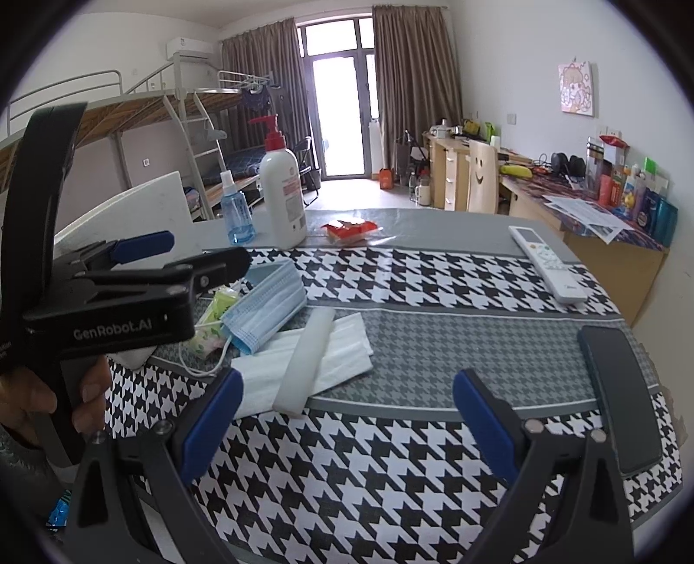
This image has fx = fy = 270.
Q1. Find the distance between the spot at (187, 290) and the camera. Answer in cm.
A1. 8.0 centimetres.

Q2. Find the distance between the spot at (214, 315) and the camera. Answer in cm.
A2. 22.7 centimetres.

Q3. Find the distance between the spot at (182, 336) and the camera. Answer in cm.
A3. 7.9 centimetres.

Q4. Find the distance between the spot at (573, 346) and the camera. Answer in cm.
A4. 18.6 centimetres.

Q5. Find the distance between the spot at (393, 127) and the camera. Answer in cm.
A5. 296.8 centimetres.

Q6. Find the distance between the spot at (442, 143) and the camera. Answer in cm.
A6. 174.5 centimetres.

